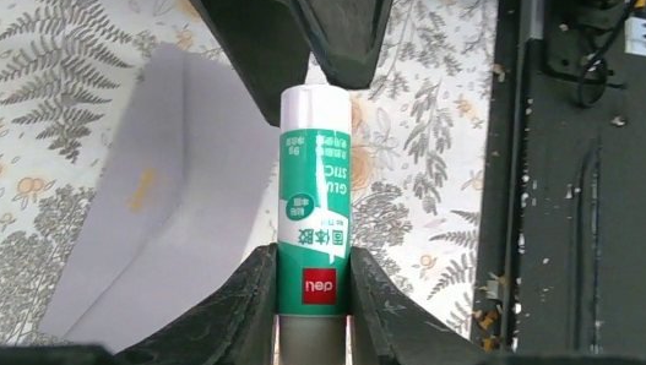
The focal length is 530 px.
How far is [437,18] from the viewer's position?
437 mm

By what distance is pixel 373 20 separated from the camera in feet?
0.492

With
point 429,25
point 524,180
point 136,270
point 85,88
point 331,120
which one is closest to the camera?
point 331,120

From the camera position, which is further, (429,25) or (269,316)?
(429,25)

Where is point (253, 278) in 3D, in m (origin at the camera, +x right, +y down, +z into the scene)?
(-0.015, 0.021, 0.114)

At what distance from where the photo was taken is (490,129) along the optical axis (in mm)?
420

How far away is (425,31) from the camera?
0.433 meters

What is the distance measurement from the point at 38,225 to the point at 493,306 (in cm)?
32.9

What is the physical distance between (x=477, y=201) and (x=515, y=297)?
75 mm

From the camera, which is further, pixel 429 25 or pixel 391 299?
pixel 429 25

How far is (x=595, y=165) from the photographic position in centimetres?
41.7

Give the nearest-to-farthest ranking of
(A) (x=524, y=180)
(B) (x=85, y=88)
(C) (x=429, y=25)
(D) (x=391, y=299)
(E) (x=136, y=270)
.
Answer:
(D) (x=391, y=299) < (E) (x=136, y=270) < (B) (x=85, y=88) < (A) (x=524, y=180) < (C) (x=429, y=25)

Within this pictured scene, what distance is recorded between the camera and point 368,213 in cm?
38.6

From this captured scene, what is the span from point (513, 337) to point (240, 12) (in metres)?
0.295

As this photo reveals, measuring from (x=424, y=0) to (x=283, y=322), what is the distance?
1.223 ft

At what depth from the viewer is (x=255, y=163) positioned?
1.257ft

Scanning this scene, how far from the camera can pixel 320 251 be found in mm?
131

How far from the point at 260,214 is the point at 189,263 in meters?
0.059

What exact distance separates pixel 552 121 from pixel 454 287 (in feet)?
0.522

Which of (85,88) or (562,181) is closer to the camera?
(85,88)

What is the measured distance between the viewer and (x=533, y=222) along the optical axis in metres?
0.400

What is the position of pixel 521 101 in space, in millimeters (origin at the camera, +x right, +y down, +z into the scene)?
(162, -66, 431)

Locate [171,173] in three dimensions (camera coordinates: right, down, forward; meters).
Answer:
(-0.108, -0.006, 0.373)
